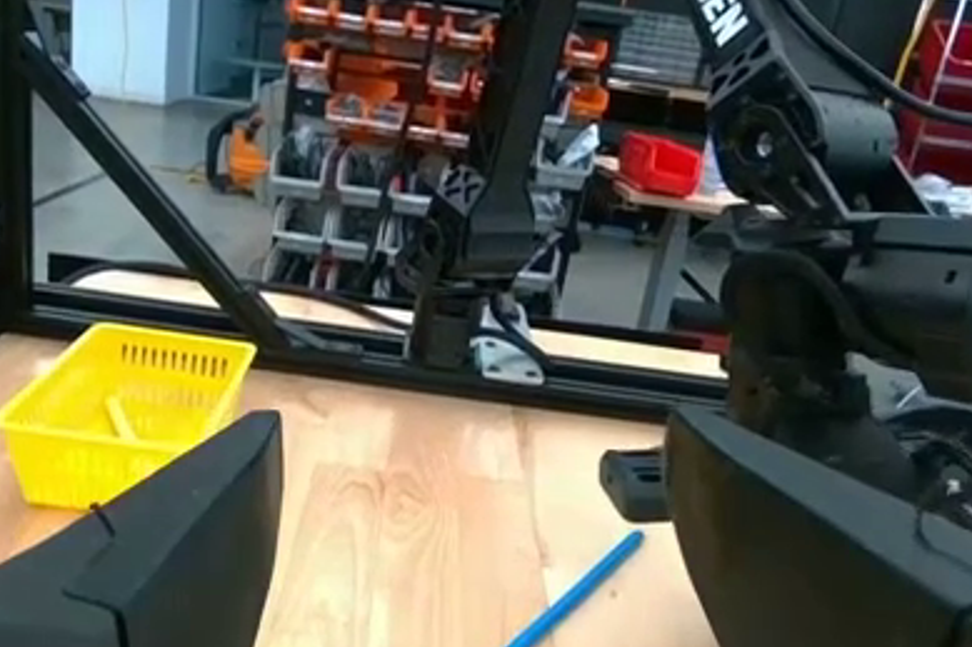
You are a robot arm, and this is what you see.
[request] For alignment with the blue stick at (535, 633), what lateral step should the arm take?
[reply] Roughly 5.9 centimeters right for the blue stick at (535, 633).
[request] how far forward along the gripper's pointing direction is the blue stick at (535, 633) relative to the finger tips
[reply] Roughly 22.0 centimeters.
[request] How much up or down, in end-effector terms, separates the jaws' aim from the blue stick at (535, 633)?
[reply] It's 23.8 centimeters down.
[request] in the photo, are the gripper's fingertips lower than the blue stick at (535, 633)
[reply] No.
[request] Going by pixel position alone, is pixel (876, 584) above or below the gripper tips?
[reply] Pixel (876, 584) appears below the gripper tips in the photo.
